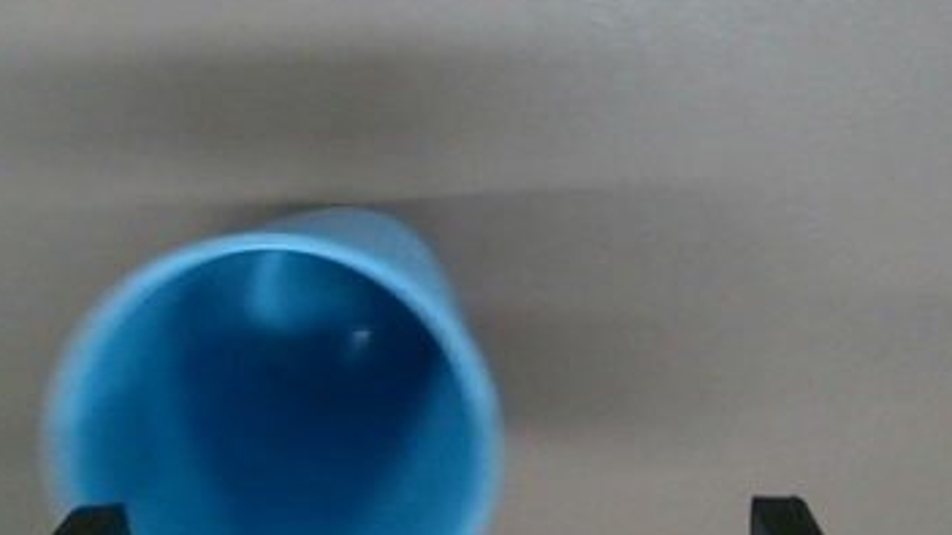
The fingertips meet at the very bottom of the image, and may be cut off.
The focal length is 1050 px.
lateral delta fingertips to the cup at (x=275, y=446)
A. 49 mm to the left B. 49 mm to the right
A.

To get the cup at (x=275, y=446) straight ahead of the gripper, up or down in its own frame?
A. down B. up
A.

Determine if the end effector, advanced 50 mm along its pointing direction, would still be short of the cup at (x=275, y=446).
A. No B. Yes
B.

